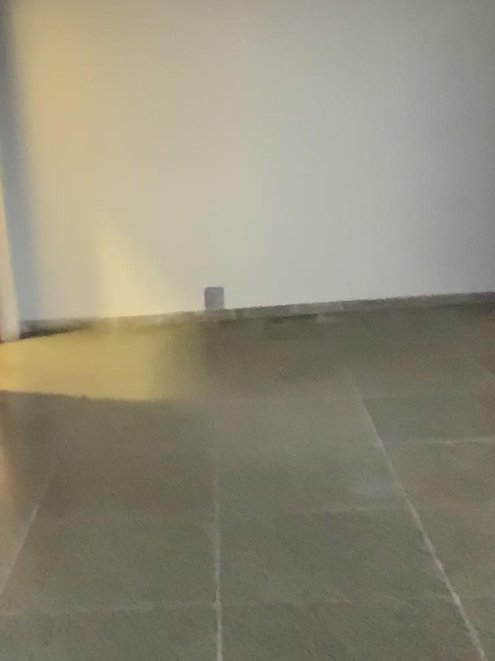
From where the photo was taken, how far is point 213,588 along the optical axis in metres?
3.18

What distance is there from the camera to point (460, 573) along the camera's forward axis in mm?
3199

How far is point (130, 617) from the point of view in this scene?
3007 mm

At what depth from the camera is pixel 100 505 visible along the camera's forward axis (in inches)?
152

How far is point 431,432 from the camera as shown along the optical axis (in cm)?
448

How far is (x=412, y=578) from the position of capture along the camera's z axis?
319 cm

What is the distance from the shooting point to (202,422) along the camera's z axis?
15.6 feet

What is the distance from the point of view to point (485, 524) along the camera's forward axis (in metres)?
3.54
